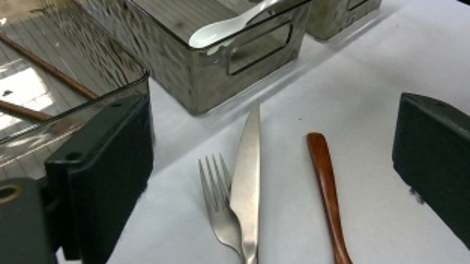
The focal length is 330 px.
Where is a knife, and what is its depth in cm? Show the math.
Pixel: (244, 192)
Edge pixels: (231, 185), (259, 185)
Size in pixels = 259 - 231 = 28 px
True size ≈ 1.9 cm
Depth = focal length * true size / size in pixels = 330 * 1.9 / 28 = 22.4 cm
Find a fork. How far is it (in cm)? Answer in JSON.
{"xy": [224, 221], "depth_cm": 22.4}
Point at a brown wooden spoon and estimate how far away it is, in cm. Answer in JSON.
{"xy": [317, 144], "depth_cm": 27.4}
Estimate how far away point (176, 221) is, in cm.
22.5
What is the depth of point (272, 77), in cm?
34.3
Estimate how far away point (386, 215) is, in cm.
24.3
